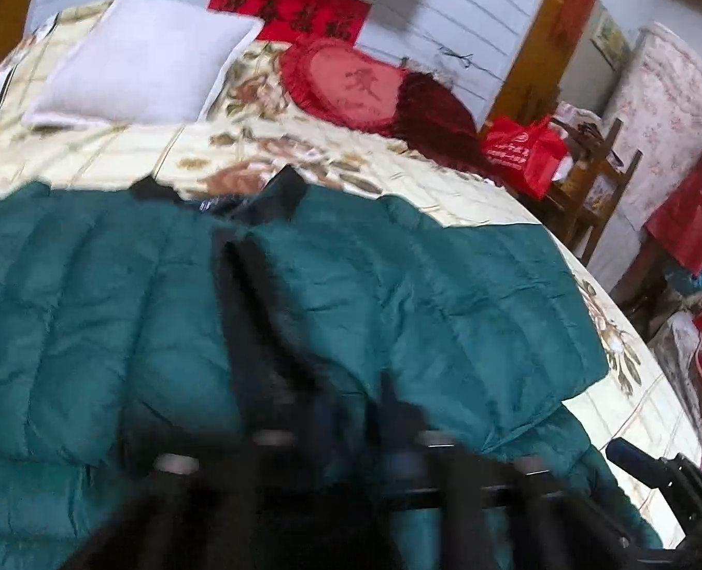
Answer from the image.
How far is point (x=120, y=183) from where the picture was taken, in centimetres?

Depth: 27.4 cm.

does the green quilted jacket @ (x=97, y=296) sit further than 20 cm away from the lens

no

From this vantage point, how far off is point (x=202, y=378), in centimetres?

I'd say 11.6 cm.

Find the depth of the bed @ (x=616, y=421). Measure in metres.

The depth is 0.246 m.

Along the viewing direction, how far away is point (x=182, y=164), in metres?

The camera is 0.340 m from point (x=182, y=164).

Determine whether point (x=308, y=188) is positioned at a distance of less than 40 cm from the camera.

yes

